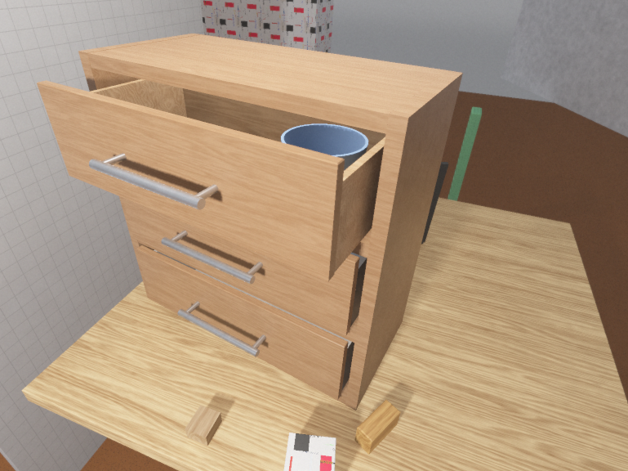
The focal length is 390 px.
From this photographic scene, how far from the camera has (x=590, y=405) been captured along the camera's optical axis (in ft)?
1.972

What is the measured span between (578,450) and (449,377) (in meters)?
0.185

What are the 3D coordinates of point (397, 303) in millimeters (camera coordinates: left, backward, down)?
(-128, -602, 105)

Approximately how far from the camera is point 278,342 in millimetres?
573

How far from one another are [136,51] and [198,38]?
0.136 meters

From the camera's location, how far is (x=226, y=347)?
66.3cm

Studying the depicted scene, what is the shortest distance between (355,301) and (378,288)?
2.08 inches

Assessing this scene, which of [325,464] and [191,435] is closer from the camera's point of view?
[325,464]

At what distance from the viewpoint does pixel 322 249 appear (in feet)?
1.135

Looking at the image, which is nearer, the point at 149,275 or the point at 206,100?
the point at 206,100

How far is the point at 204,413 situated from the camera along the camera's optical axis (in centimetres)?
54.2

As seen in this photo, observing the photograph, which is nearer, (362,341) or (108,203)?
(362,341)

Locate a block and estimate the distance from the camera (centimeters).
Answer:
(203, 425), 52.8 centimeters

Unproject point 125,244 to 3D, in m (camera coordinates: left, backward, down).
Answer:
(0.493, -1.015, 0.023)

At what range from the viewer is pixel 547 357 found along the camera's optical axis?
2.207 feet

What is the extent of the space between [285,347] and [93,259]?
2.002 feet

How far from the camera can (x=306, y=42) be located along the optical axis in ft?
7.984

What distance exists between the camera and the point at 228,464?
0.510 meters
